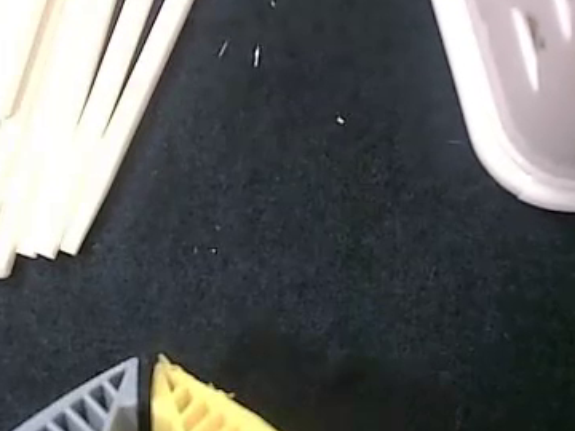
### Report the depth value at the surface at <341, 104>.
6.2 in

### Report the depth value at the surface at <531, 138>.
5.5 in

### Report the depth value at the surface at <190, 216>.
6.0 in

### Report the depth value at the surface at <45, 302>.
5.8 in

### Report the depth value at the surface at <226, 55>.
6.3 in

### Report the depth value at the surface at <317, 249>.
5.9 in

